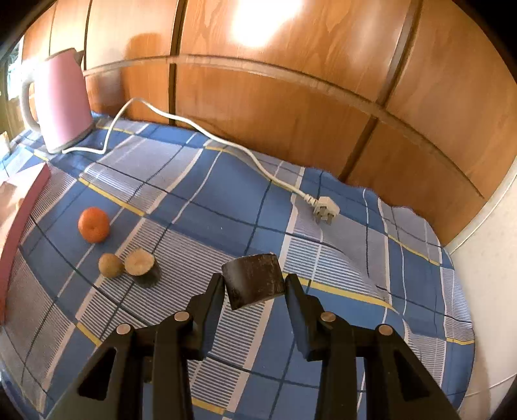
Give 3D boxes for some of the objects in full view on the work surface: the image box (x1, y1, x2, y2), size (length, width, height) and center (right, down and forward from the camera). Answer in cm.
1. small brown nut: [98, 253, 124, 278], [2.6, 2.1, 2.0], [-14.9, 5.6, 15.5] cm

